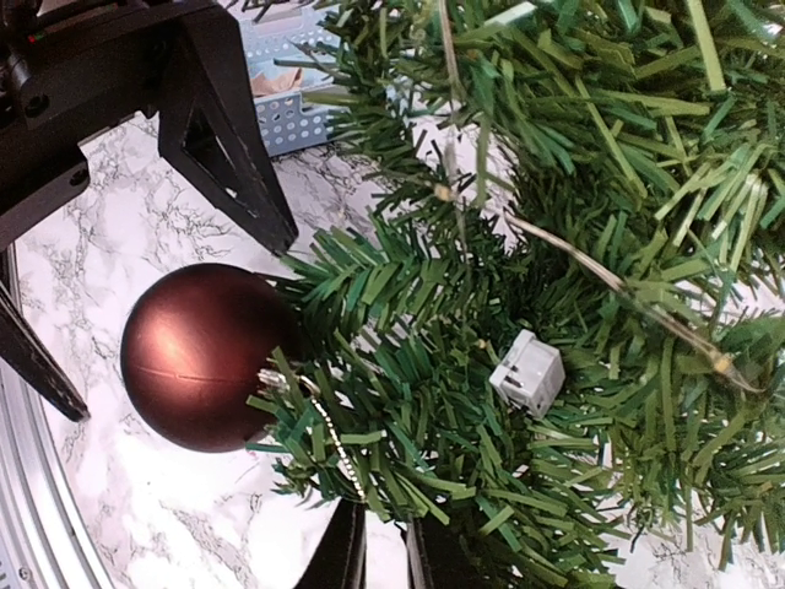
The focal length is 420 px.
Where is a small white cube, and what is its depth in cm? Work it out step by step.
Pixel: (528, 379)
Edge pixels: (512, 404), (550, 346)
Apparent span = sqrt((550 - 512)**2 + (404 - 346)**2) = 69 px
Real span ~ 1.9 cm
Distance from the camera = focal length * real span / apparent span = 420 * 1.9 / 69 = 11.6 cm
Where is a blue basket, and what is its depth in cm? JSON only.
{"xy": [292, 125], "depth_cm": 42.6}
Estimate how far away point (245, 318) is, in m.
0.092
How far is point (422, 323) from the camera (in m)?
0.136
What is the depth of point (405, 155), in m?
0.128
